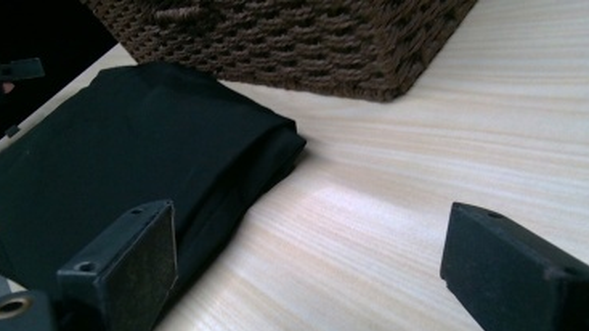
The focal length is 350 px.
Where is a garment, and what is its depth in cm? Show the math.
Location: (154, 137)
Edges: (22, 284), (229, 90)
Apparent size = √((229 − 22)² + (284 − 90)²) = 284 px
Actual size ≈ 18.2 cm
Depth = focal length × actual size ÷ apparent size = 350 × 18.2 ÷ 284 = 22.4 cm
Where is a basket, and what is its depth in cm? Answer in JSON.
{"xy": [349, 49], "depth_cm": 19.6}
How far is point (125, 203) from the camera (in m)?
0.21
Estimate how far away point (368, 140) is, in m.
0.20
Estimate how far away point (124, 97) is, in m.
0.30
